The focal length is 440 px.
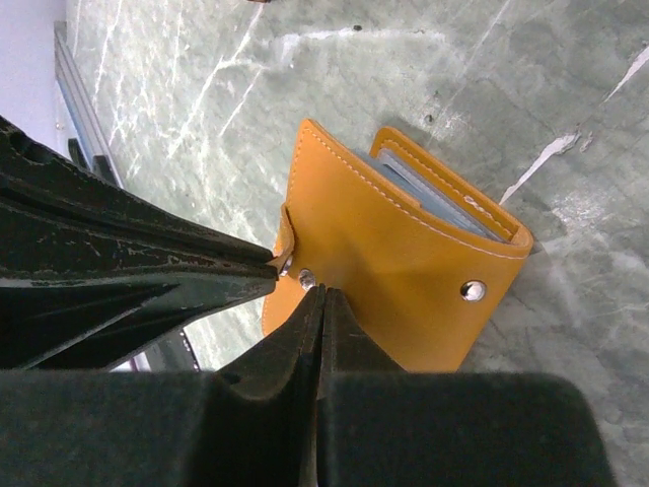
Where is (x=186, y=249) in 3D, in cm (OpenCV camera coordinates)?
(-4.0, 0.2, 12.8)

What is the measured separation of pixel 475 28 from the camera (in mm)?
118

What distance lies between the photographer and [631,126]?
93 mm

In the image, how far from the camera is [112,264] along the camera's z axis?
0.352 feet

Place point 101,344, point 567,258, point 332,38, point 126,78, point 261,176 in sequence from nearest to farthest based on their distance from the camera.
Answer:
point 567,258
point 101,344
point 332,38
point 261,176
point 126,78

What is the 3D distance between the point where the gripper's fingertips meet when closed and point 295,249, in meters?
0.02

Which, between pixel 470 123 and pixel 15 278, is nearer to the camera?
pixel 15 278

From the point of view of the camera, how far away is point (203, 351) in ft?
1.13

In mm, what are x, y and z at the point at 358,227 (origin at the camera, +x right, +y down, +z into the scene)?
(10, -5, 133)

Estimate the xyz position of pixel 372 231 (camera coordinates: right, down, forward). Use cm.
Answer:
(1.4, -0.3, 12.9)

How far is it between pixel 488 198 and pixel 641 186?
0.04 meters

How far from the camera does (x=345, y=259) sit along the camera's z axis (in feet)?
0.46

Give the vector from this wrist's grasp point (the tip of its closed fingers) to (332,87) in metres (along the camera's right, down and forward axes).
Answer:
(0.002, -0.078, 0.019)

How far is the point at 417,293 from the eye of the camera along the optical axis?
12.3 cm

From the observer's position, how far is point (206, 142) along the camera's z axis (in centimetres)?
26.8

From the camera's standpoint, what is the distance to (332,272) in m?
0.15

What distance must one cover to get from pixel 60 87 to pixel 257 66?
0.50 meters

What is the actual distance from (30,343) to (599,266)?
0.15 metres

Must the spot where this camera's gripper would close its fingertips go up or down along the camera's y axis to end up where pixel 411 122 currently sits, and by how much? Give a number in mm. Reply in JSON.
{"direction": "up", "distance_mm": 57}

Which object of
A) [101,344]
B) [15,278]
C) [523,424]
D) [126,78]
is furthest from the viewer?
[126,78]

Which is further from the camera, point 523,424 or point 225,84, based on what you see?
point 225,84

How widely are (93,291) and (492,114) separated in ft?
0.39

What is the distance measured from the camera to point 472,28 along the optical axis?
4.67 inches

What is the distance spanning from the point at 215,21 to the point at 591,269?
0.708 ft

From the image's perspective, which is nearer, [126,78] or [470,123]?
[470,123]

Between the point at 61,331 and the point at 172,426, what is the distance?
0.11 meters

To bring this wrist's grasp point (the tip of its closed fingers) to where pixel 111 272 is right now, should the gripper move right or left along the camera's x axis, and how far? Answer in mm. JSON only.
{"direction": "left", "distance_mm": 52}
